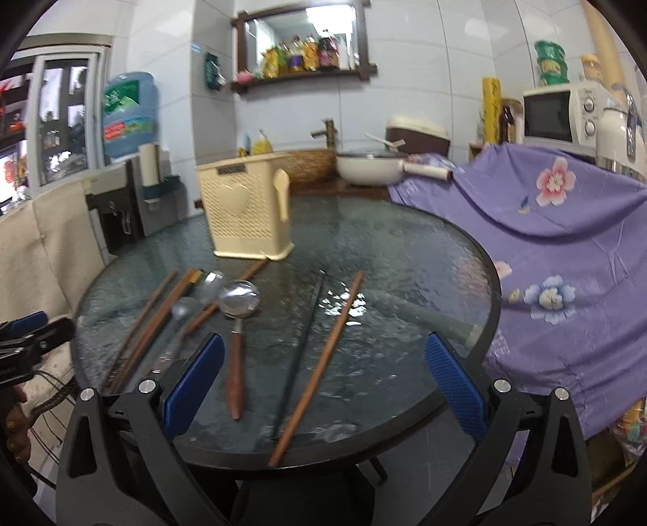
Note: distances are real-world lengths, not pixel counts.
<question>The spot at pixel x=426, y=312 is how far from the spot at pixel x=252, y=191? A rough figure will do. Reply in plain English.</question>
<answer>The distance is about 27 cm.</answer>
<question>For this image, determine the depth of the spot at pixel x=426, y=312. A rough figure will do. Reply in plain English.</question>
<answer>Close to 25 cm.</answer>
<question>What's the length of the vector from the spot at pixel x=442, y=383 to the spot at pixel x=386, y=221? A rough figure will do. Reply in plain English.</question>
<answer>About 47 cm apart.</answer>
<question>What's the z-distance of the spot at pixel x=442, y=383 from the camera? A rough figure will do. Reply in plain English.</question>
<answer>It's 9 cm away.</answer>
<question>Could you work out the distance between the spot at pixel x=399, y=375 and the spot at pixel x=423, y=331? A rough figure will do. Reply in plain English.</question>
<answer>approx 6 cm</answer>
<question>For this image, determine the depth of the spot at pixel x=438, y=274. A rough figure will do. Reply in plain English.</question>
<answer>Maybe 31 cm.</answer>
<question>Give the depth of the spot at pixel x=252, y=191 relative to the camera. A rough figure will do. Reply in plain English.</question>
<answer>The depth is 33 cm.</answer>
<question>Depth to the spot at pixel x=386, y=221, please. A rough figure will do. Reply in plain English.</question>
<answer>The depth is 53 cm.</answer>
